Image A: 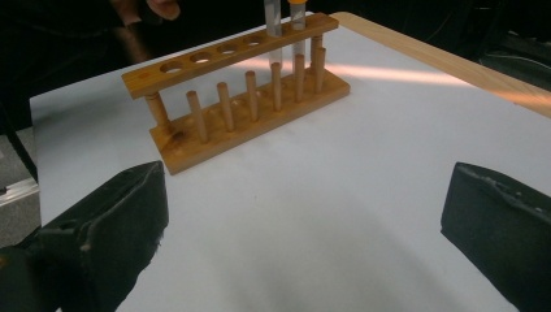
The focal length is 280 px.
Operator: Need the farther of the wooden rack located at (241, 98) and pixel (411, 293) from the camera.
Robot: The wooden rack located at (241, 98)
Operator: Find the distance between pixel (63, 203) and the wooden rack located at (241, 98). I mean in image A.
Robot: 215 mm
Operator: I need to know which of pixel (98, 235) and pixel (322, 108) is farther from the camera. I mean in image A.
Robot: Pixel (322, 108)
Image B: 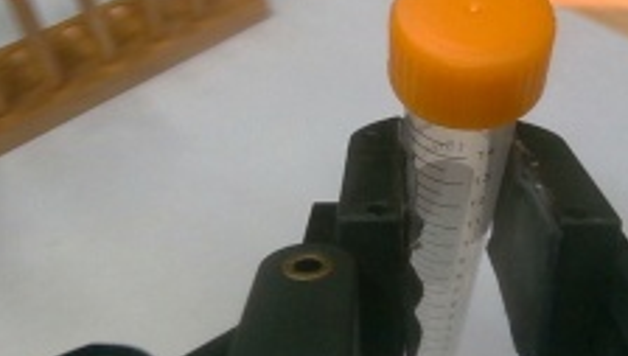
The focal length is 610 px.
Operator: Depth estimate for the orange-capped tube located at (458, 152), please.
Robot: 73 mm
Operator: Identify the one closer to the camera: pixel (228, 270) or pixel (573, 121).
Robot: Pixel (228, 270)
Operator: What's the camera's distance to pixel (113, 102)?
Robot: 355 mm
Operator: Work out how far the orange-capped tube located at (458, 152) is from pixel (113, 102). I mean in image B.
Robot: 313 mm
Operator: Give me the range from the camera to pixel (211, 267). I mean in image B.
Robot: 277 mm
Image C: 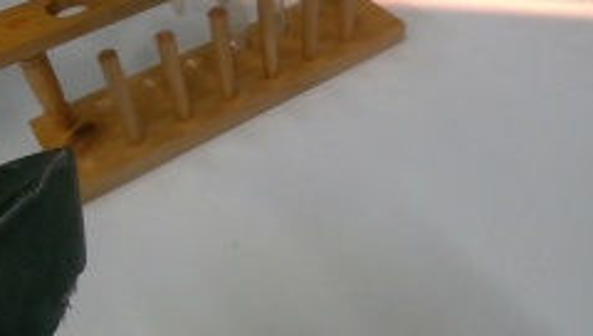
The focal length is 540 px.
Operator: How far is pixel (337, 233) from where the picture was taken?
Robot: 270 mm
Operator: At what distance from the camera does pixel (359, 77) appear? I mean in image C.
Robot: 348 mm
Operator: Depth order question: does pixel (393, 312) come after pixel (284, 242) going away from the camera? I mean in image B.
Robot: No
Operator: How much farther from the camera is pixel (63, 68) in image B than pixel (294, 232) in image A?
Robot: 117 mm
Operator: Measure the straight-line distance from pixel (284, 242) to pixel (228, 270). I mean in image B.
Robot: 27 mm
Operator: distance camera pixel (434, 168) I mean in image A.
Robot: 275 mm
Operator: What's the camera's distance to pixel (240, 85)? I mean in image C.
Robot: 326 mm
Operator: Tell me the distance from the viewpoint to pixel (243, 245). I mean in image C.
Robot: 268 mm
